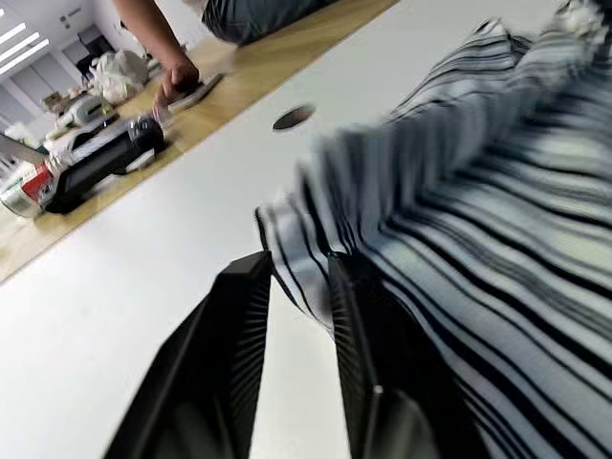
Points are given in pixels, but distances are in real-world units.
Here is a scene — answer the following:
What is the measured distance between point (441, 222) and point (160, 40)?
0.763m

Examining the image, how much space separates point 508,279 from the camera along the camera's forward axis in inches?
4.07

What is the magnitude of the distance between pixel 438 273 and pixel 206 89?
2.041 feet

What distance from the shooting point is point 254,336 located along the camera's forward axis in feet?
0.229

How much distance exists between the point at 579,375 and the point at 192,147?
1.360 feet

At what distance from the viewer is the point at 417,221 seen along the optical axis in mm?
132

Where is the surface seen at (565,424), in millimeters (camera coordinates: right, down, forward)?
(68, 47, 75)

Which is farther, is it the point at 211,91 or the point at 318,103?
the point at 211,91

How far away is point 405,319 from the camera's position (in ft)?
0.207

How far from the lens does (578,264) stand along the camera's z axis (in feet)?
0.340

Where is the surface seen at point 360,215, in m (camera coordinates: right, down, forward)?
(0.025, -0.014, 0.136)

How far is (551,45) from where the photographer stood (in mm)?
179

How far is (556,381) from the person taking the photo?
8.3cm

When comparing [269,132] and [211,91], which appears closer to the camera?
[269,132]

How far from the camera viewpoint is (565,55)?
0.551ft

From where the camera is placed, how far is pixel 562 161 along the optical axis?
126 millimetres

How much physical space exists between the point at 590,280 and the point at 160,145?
19.13 inches

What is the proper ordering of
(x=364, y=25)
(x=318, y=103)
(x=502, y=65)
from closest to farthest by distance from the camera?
(x=502, y=65), (x=318, y=103), (x=364, y=25)

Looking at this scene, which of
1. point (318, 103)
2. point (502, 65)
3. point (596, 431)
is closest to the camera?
point (596, 431)

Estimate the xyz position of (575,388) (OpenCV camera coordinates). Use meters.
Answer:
(0.075, 0.040, 0.080)

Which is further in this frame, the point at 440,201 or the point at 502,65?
the point at 502,65

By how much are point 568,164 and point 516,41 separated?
0.144 m

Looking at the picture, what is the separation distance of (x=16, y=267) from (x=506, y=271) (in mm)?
506
